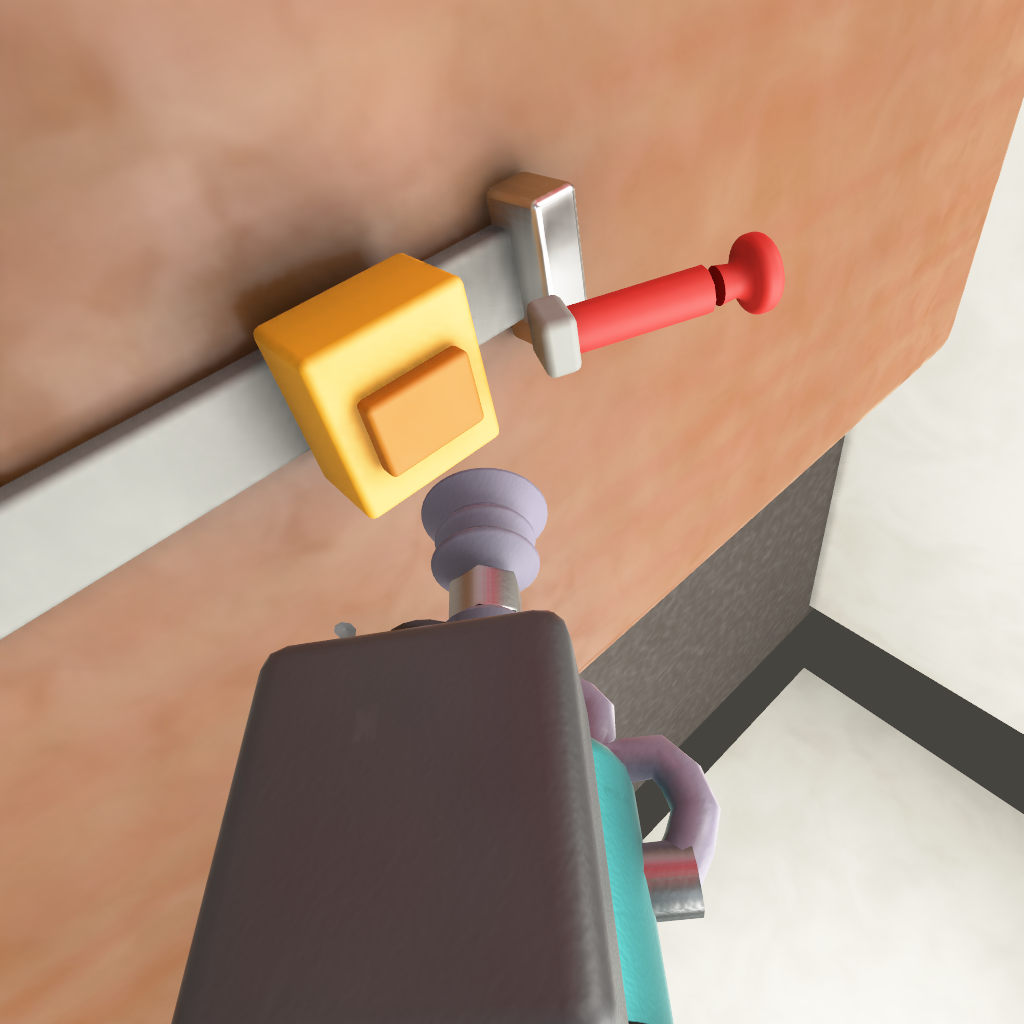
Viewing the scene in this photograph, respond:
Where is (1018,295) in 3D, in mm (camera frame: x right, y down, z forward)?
(1693, -724, 2286)

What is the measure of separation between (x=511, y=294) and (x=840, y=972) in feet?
14.572

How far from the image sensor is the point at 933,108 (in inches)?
16.36

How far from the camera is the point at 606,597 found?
437 millimetres

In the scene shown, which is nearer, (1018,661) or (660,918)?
(660,918)

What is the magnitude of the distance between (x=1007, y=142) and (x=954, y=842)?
4.495 meters

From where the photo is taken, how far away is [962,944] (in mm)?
3527

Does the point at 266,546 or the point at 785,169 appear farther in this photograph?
the point at 785,169

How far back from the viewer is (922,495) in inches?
119.40

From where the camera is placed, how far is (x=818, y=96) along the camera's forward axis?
0.337 meters

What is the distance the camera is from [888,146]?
402 mm

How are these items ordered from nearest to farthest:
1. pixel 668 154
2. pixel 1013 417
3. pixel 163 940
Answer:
pixel 668 154, pixel 163 940, pixel 1013 417

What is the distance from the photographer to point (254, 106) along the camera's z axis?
0.598ft

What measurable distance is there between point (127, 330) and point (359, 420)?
0.219 ft

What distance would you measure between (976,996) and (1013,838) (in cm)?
87.7

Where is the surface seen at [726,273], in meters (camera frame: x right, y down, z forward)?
(0.068, -0.076, 0.217)

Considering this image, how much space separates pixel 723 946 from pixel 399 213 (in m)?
4.420

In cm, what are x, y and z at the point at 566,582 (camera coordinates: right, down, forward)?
(3.2, 4.1, 39.7)

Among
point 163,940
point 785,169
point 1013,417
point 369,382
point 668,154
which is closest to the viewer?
point 369,382

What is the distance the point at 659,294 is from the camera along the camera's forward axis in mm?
214

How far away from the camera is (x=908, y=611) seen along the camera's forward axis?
11.488 ft

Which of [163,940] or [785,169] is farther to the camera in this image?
[785,169]

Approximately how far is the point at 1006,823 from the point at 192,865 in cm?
488.9
